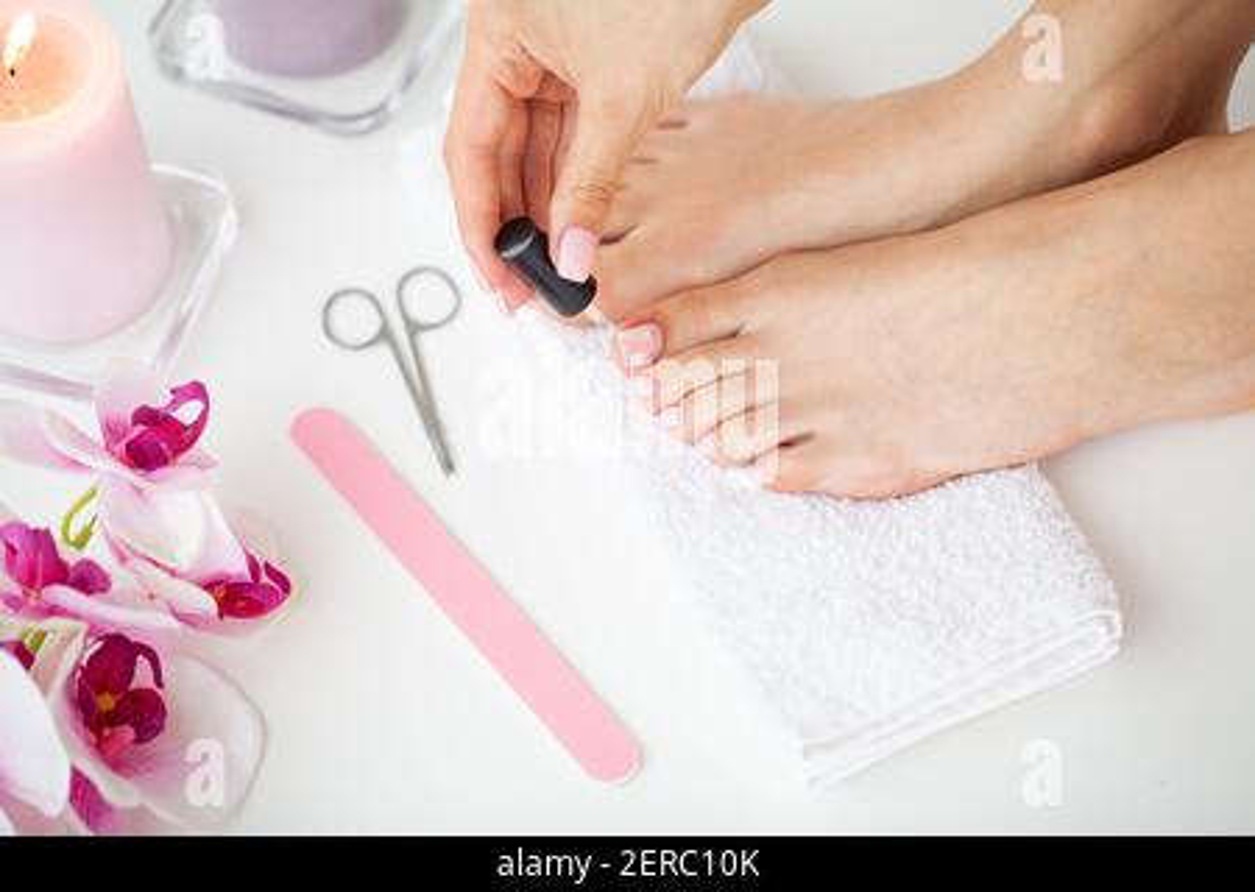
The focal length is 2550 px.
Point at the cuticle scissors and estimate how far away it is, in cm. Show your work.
Location: (402, 349)
Endpoints: (363, 288), (455, 469)
Size in pixels = √((455 − 363)² + (469 − 288)²) = 203 px
True size ≈ 7.4 cm
Depth = focal length × true size / size in pixels = 2550 × 7.4 / 203 = 93.0 cm
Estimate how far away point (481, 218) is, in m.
0.900
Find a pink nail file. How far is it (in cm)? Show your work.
Location: (469, 595)
Endpoints: (305, 413), (628, 776)
Size in pixels = √((628 − 305)² + (776 − 413)²) = 486 px
True size ≈ 16.9 cm
Depth = focal length × true size / size in pixels = 2550 × 16.9 / 486 = 88.7 cm
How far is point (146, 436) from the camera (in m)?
0.830
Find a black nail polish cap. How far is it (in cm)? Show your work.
Location: (542, 268)
Endpoints: (503, 227), (584, 310)
Size in pixels = √((584 − 503)² + (310 − 227)²) = 116 px
True size ≈ 4.0 cm
Depth = focal length × true size / size in pixels = 2550 × 4.0 / 116 = 87.9 cm
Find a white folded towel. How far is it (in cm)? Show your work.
Location: (843, 567)
Endpoints: (497, 333), (1055, 684)
Size in pixels = √((1055 − 497)² + (684 − 333)²) = 659 px
True size ≈ 22.7 cm
Depth = focal length × true size / size in pixels = 2550 × 22.7 / 659 = 87.8 cm
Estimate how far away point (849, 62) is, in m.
1.005
